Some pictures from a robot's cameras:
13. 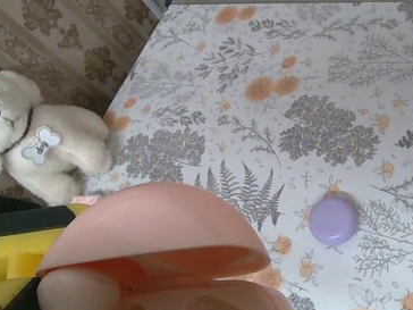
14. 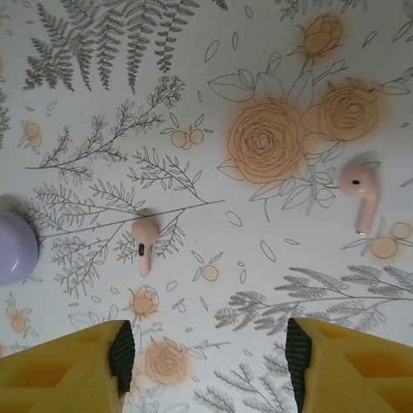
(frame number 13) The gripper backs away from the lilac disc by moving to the left.
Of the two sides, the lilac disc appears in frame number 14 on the left.
